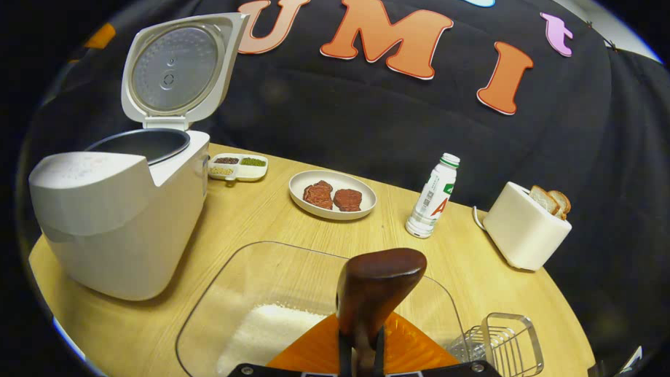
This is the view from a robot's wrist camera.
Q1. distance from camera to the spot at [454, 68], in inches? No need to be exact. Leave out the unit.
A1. 23

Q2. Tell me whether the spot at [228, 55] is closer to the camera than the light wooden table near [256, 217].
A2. Yes.

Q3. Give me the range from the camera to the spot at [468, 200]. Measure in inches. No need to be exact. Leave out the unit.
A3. 30

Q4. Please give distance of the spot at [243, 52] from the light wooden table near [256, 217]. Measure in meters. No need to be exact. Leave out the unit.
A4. 0.71

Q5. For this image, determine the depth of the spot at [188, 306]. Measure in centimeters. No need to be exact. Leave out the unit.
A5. 21

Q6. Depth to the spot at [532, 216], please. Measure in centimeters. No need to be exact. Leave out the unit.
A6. 37

